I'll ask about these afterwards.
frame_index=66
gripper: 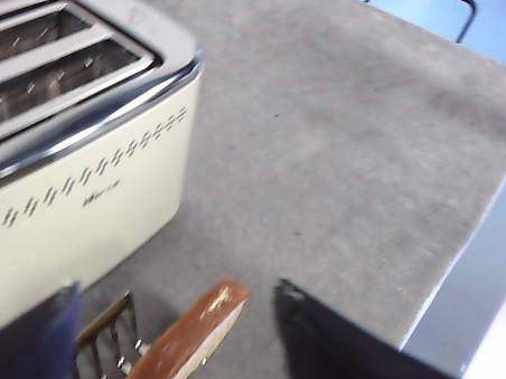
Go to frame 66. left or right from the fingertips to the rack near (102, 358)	left
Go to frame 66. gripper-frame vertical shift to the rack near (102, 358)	181 millimeters down
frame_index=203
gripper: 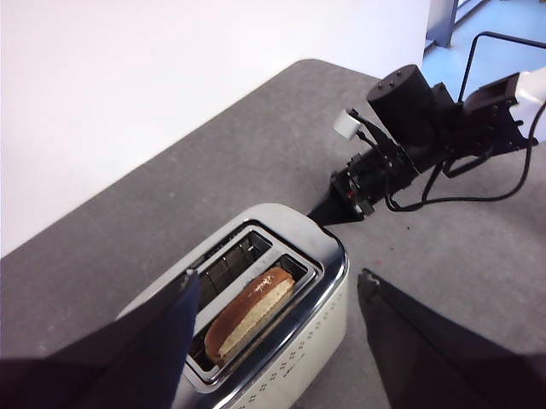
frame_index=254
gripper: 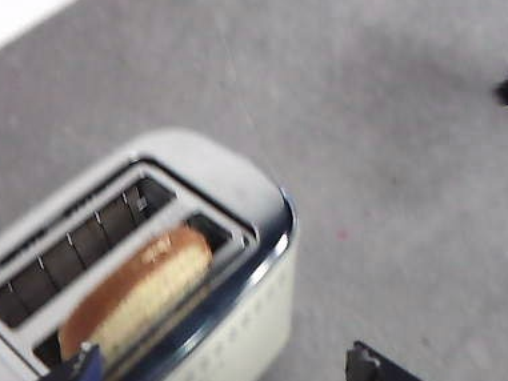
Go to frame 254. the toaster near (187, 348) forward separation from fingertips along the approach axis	195 millimeters
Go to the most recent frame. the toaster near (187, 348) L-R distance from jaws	22 millimeters left
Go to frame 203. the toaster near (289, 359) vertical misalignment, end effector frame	204 millimeters down
